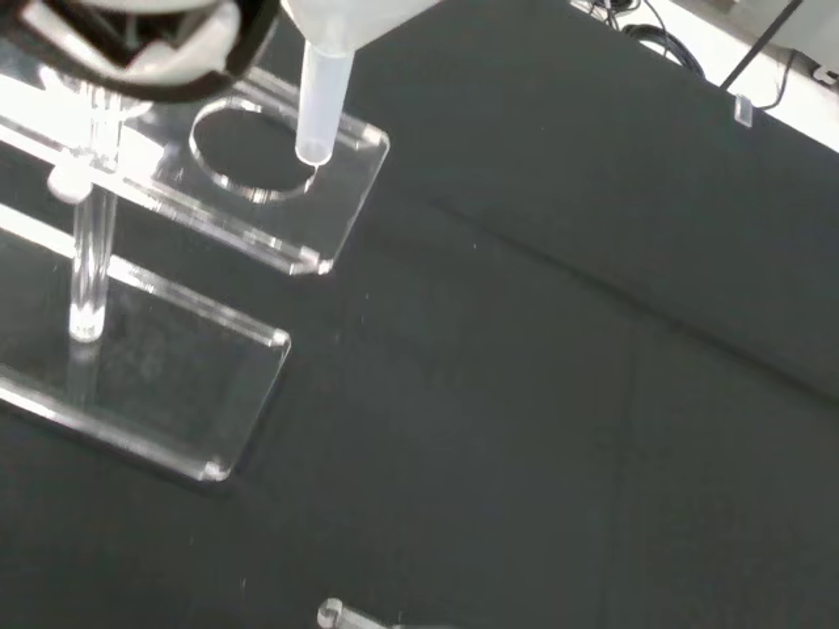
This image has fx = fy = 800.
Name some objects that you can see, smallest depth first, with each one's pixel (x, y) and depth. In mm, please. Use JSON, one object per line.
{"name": "clear glass tube", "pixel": [106, 119], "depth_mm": 275}
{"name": "clear glass tube", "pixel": [95, 218], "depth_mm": 340}
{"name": "clear acrylic stand", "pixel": [102, 346], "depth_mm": 427}
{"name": "black cable", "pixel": [654, 34], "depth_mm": 2222}

